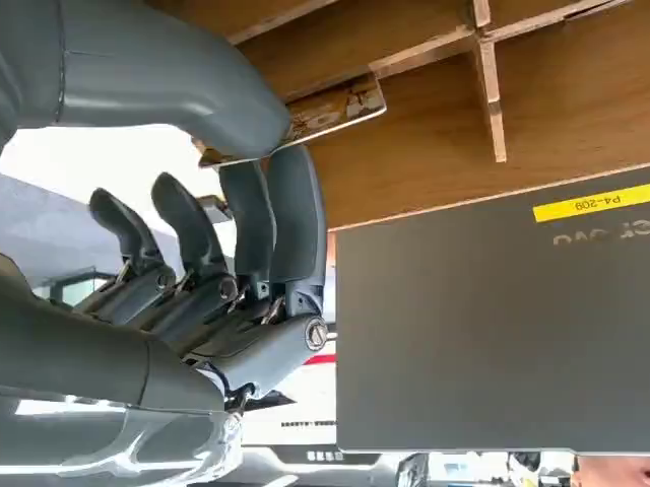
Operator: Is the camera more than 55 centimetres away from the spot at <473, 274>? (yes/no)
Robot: No
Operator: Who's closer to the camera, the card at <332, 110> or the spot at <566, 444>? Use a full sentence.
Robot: Measured from the camera, the closer of the card at <332, 110> and the spot at <566, 444> is the card at <332, 110>.
